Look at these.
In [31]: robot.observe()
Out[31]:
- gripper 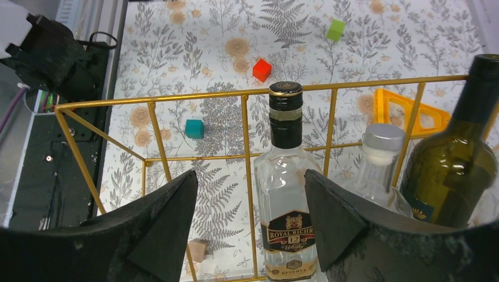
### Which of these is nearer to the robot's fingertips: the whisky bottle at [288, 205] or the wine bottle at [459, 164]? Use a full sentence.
The fingertips lie closer to one of the whisky bottle at [288, 205] and the wine bottle at [459, 164]: the whisky bottle.

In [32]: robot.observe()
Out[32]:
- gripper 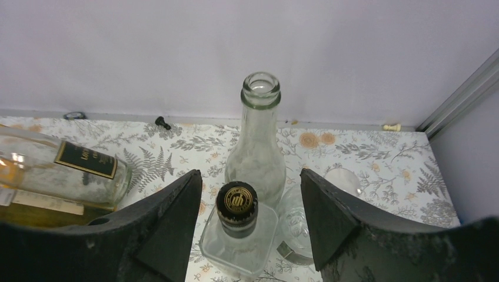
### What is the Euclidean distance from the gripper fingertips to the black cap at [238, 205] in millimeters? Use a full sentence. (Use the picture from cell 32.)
The distance from the fingertips to the black cap at [238, 205] is 29 mm.

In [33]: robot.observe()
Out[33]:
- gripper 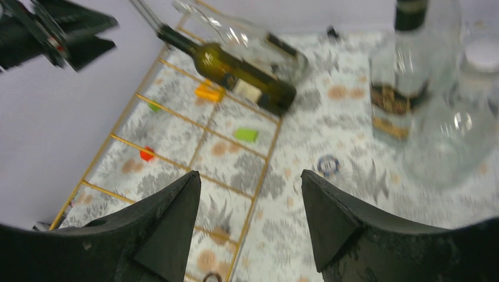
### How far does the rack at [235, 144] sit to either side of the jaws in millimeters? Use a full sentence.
In the left-right direction, the rack at [235, 144] is displaced from the claw by 37 mm left.

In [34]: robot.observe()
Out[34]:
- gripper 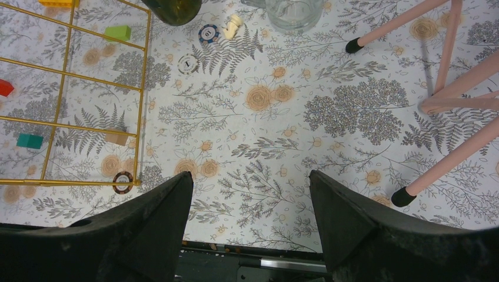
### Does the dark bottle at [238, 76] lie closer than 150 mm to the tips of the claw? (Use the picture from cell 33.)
no

